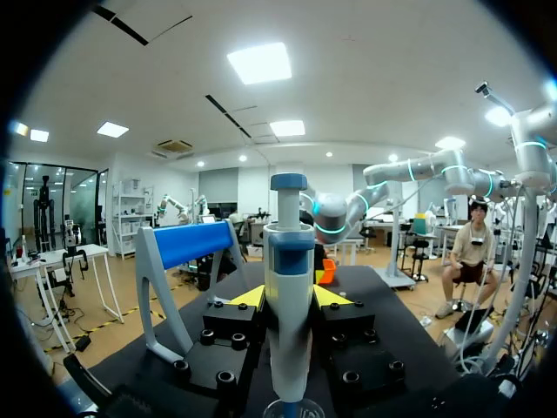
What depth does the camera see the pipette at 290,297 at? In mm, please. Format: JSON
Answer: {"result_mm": 79}
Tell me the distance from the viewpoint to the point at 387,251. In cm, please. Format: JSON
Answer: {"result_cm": 426.4}
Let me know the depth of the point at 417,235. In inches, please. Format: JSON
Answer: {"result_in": 86.7}
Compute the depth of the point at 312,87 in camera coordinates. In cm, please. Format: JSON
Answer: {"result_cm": 194.3}
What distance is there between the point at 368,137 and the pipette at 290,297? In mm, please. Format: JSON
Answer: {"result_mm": 4240}
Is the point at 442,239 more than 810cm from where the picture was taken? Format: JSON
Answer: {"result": false}
